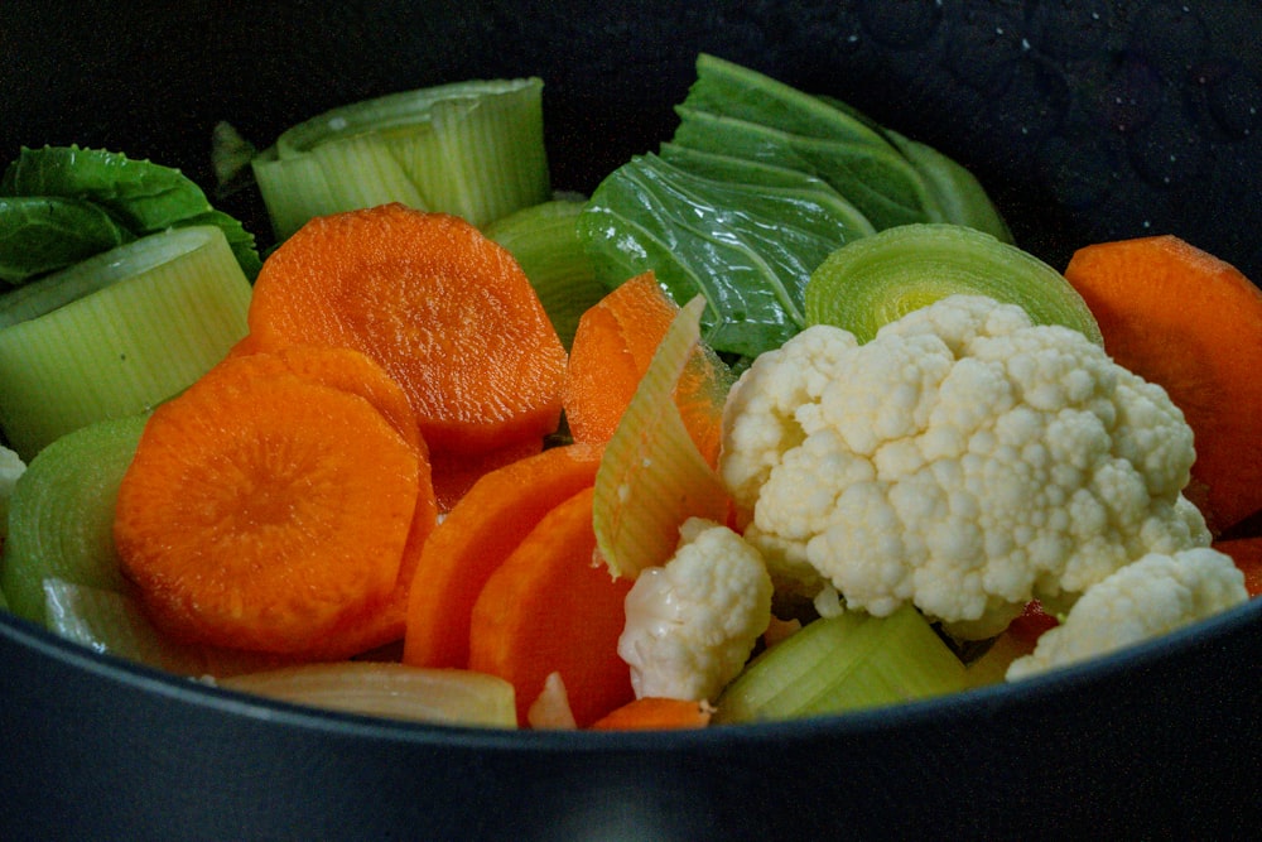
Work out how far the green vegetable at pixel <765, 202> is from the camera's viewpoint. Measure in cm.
~31 cm.

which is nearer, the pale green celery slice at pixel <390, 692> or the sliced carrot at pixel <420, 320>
The pale green celery slice.

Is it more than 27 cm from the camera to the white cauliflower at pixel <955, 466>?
No.

